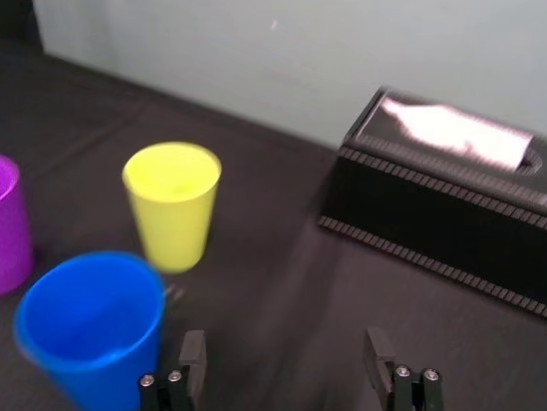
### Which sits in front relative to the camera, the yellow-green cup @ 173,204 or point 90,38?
The yellow-green cup @ 173,204, it seems.

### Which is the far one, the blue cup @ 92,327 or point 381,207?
Point 381,207, by depth.

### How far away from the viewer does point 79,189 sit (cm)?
That's 36.4cm.

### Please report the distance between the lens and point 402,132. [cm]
32.8cm or so.

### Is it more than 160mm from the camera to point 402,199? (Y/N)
Y

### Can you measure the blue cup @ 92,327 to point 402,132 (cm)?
Around 27.0cm.

